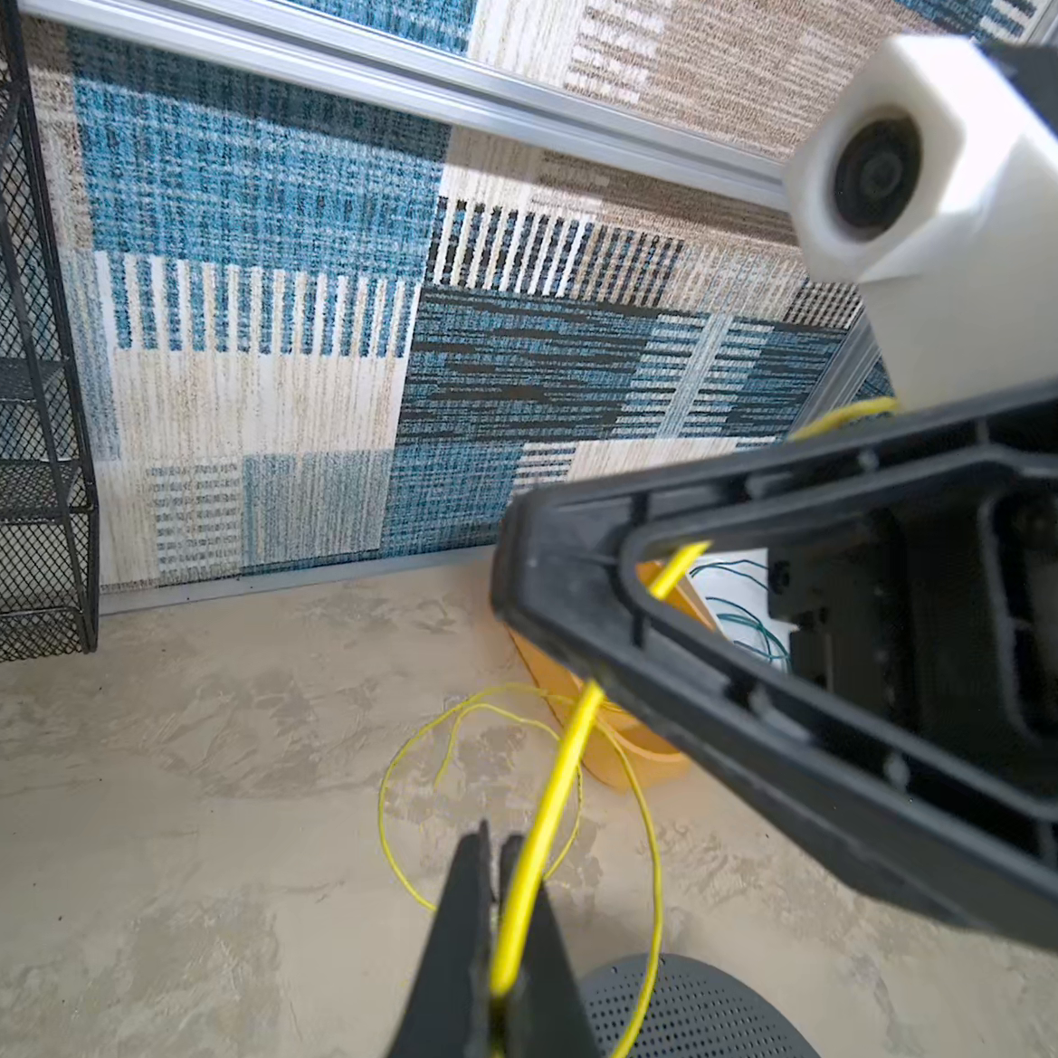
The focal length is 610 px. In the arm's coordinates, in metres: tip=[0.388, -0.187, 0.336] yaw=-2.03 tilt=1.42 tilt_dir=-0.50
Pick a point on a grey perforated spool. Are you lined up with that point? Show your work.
Grey perforated spool: at (719, 1038)
Spot straight below the gripper: (495, 876)
Error right in the image ≈ 0.184 m
Error up in the image ≈ 0.062 m, after correcting for the viewing angle (in raw pixels, the point is below the landing spot)
Image right, in the arm's axes = (cos(yaw), sin(yaw)) = (cos(-2.03), sin(-2.03)) = (-0.443, -0.896)
Image up, in the arm's axes = (-sin(yaw), cos(yaw)) = (0.896, -0.443)
Move = error right × image right + error up × image up = 0.184 × (-0.443, -0.896) + 0.062 × (0.896, -0.443) = (-0.026, -0.192) m
Goal = tip + move = (0.388, -0.187) + (-0.026, -0.192) = (0.362, -0.379) m
Distance to move = √((-0.026)² + (-0.192)²) = 0.194 m
Lined up (within 0.02 m)? 0.194 ≥ 0.02, so no
